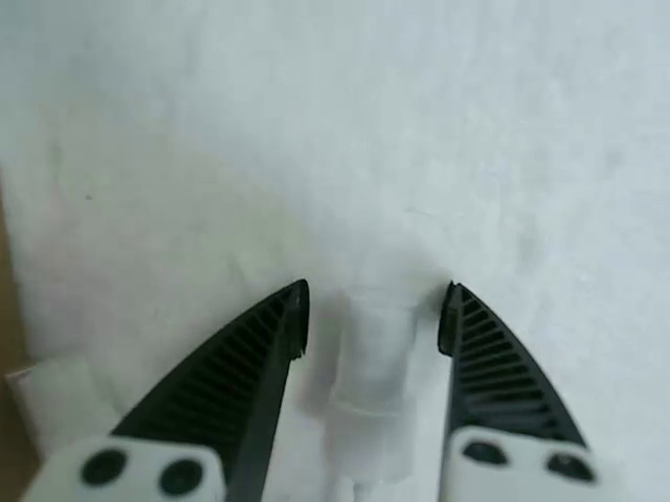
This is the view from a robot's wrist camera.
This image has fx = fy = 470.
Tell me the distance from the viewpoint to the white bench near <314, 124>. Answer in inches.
5.7 inches.

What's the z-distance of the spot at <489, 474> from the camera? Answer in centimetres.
Roughly 7.3 centimetres from the viewpoint.

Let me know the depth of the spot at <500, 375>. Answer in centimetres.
It's about 9.8 centimetres away.

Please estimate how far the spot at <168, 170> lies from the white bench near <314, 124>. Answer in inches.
That's roughly 1.8 inches.

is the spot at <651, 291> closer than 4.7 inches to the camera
nope

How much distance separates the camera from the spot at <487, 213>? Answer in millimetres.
I'd say 148 millimetres.

